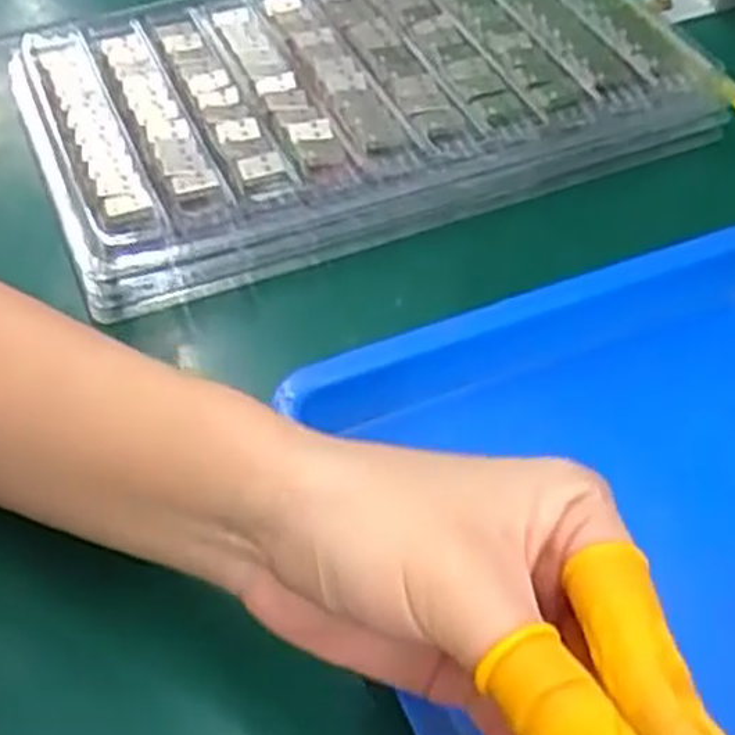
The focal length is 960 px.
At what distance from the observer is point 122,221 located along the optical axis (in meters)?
0.38

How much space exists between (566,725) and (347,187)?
0.867ft

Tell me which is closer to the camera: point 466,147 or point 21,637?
point 21,637

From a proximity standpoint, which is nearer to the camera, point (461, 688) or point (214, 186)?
point (461, 688)

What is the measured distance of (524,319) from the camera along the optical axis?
353 millimetres

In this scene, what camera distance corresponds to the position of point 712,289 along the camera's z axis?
14.92 inches

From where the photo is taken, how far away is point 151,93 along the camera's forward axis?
43.3cm

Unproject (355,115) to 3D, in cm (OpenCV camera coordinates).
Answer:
(-0.6, -10.9, 42.1)

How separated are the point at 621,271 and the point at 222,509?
0.653ft

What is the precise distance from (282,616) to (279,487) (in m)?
0.04

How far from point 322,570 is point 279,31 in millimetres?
325

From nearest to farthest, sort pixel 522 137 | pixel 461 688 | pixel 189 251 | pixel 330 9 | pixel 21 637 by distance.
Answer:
pixel 461 688, pixel 21 637, pixel 189 251, pixel 522 137, pixel 330 9

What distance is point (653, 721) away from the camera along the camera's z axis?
7.03 inches

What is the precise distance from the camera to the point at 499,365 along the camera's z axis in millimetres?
352

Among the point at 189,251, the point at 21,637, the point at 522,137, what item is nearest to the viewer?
the point at 21,637

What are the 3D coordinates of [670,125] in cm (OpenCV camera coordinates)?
(13.4, -10.8, 44.2)

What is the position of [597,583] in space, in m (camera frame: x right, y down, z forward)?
(0.048, 0.046, 0.206)

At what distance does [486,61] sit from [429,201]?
0.08 m

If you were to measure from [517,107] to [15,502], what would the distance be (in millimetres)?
273

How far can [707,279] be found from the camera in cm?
37.7

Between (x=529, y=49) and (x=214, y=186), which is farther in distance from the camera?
(x=529, y=49)

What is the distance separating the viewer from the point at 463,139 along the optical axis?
0.41 metres

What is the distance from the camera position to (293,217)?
390 mm
